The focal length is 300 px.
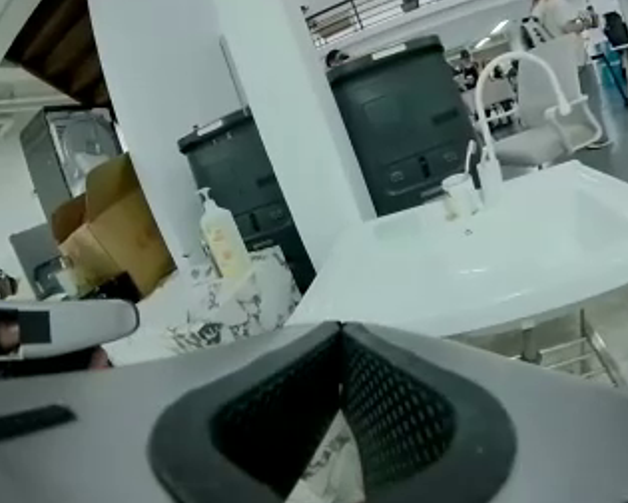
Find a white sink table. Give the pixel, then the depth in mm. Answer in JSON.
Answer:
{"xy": [567, 238], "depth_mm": 435}

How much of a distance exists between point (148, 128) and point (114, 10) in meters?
0.705

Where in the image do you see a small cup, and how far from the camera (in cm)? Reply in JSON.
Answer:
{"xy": [455, 196], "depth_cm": 68.7}

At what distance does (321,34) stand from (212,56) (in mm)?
4393

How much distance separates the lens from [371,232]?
33.19 inches

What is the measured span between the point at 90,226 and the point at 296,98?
1179 millimetres

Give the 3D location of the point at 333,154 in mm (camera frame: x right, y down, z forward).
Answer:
(56, -280, 838)

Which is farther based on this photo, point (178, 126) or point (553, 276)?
point (178, 126)

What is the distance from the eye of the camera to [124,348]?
0.791 m

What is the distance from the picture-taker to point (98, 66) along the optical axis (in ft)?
6.725

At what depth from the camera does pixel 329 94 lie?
90.1 centimetres

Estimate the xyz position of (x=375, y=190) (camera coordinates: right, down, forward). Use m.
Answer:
(0.241, -0.234, 1.138)

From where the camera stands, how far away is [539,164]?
1071 millimetres

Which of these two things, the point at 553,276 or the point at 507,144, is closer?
the point at 553,276

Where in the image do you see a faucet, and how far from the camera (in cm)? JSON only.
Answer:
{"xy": [487, 164], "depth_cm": 63.7}

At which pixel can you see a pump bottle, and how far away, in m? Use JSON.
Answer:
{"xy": [222, 234], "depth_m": 0.953}

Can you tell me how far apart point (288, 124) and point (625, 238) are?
84.6 centimetres

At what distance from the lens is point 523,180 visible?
669 mm

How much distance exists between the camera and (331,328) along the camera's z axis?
0.367 ft

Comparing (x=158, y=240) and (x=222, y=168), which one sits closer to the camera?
(x=222, y=168)

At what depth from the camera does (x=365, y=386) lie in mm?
102
